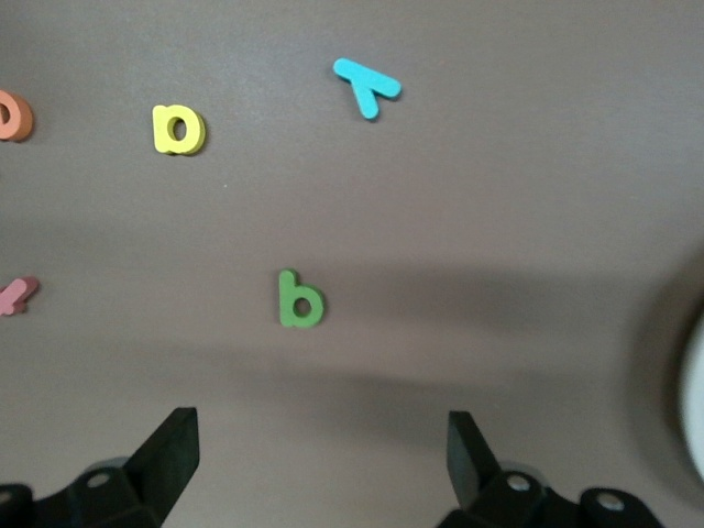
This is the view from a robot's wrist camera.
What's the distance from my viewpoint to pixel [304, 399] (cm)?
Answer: approximately 25.5 centimeters
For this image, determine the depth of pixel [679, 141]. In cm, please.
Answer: approximately 21.9 centimeters
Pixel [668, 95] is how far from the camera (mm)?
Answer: approximately 215 millimeters
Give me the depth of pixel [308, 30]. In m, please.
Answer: approximately 0.216 meters
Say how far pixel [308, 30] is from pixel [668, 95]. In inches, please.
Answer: approximately 7.3 inches
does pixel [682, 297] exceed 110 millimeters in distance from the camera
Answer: yep
